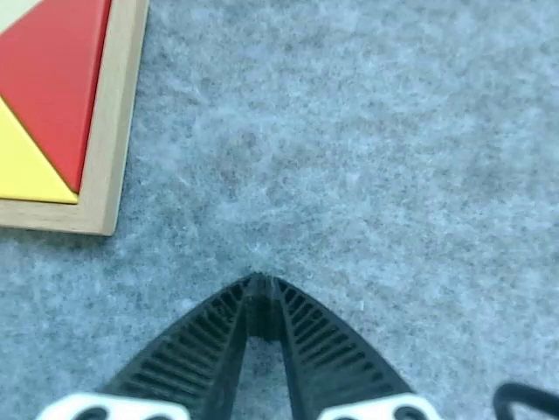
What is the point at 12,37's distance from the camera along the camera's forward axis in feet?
0.46

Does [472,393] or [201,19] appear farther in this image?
[201,19]

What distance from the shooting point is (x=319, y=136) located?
0.443 ft

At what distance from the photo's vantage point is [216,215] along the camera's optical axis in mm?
134

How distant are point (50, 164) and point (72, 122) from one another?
0.63 inches

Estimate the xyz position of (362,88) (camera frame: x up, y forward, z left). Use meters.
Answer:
(0.042, 0.136, -0.025)

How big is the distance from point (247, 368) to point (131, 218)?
0.06 metres

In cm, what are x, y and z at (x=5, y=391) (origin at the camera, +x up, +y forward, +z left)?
(-6.1, 13.2, 9.6)

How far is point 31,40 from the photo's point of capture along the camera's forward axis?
5.51 inches

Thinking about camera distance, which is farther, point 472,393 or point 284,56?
point 284,56

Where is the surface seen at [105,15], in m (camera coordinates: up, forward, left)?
(0.069, 0.140, 0.065)

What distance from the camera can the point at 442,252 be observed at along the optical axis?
0.13 m

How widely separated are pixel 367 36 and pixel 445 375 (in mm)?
115

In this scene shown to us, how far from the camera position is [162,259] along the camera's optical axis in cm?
13.4

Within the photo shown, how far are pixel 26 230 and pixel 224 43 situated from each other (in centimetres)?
9.7

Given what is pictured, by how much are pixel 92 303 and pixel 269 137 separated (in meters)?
0.08

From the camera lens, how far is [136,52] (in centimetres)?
13.9

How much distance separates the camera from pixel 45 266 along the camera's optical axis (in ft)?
0.45

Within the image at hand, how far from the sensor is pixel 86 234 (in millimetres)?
130

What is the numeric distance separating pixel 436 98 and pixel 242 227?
7.9 cm

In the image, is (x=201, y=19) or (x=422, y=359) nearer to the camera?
(x=422, y=359)
